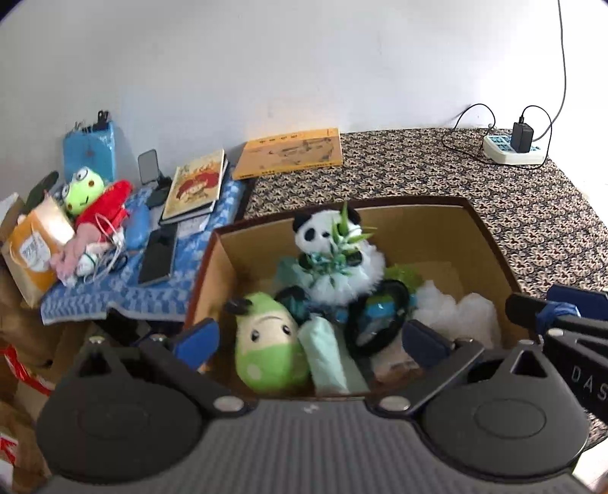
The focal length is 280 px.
> Where along the depth axis is the panda plush at pixel <334, 251>, counting from the camera? Report lengths in metres.
Approximately 0.286 meters.
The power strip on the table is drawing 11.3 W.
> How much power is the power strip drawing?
The power strip is drawing 11.3 W.
> what is distance of the charger at pixel <522, 136> to the camera
Report lengths in metres.
Approximately 0.455 meters.
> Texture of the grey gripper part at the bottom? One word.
Ribbed
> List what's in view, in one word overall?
Belongings
> i need the depth for the yellow book at pixel <289, 152>
Report lengths in metres.
Approximately 0.636 meters.
> Distance from the dark phone at pixel <160, 255> to the panda plush at pixel <334, 251>? Report lengths in metres.
Approximately 0.376 meters.
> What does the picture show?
A gripper faces an open box holding a panda plush and other soft items, on a table with books, phones and a power strip.
